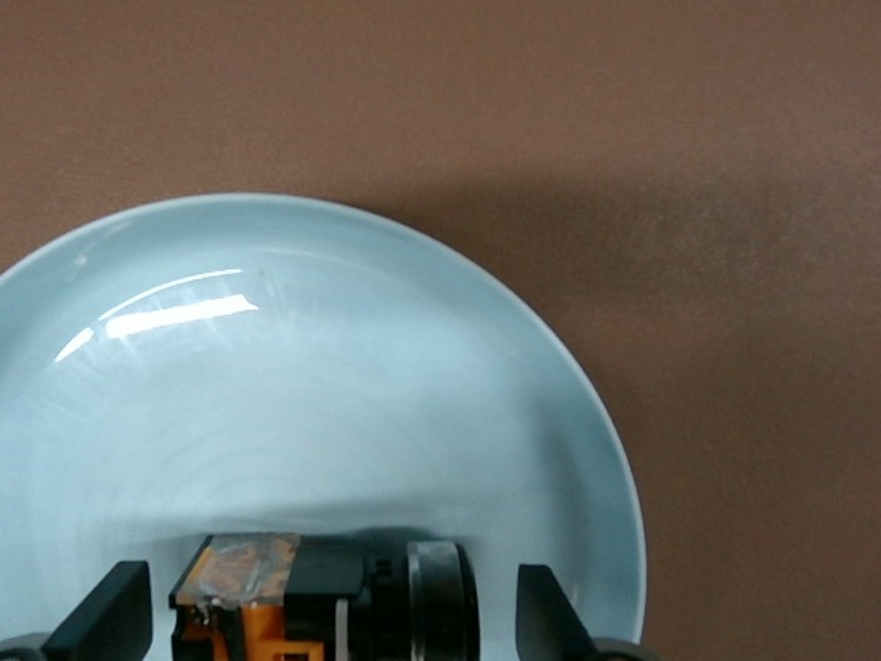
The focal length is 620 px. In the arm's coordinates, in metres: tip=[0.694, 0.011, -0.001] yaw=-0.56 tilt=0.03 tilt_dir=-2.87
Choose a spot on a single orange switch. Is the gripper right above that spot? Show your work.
Single orange switch: pixel (320, 626)
Spot straight below the gripper: (333, 598)
Offset right in the image ≈ 0.001 m
Offset up in the image ≈ 0.010 m, after correcting for the viewing angle (in raw pixels, the point is below the landing spot)
Image right, in the arm's axes = (cos(yaw), sin(yaw)) = (cos(-0.56), sin(-0.56)) = (0.847, -0.531)
Image up, in the arm's axes = (-sin(yaw), cos(yaw)) = (0.531, 0.847)
Move = offset right × image right + offset up × image up = 0.001 × (0.847, -0.531) + 0.010 × (0.531, 0.847) = (0.006, 0.008) m
Target = tip + move = (0.694, 0.011) + (0.006, 0.008) = (0.700, 0.019) m
Length of the move = √(0.006² + 0.008²) = 0.010 m
Lined up (within 0.02 m)? 0.010 < 0.02, so yes
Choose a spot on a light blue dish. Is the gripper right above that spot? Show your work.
Light blue dish: pixel (257, 389)
Spot straight below the gripper: (333, 598)
Offset right in the image ≈ -0.017 m
Offset up in the image ≈ 0.057 m
Image right, in the arm's axes = (cos(yaw), sin(yaw)) = (cos(-0.56), sin(-0.56)) = (0.847, -0.531)
Image up, in the arm's axes = (-sin(yaw), cos(yaw)) = (0.531, 0.847)
Move = offset right × image right + offset up × image up = -0.017 × (0.847, -0.531) + 0.057 × (0.531, 0.847) = (0.016, 0.057) m
Target = tip + move = (0.694, 0.011) + (0.016, 0.057) = (0.710, 0.068) m
Length of the move = √(0.016² + 0.057²) = 0.059 m
Lined up (within 0.02 m)? 0.059 ≥ 0.02, so no
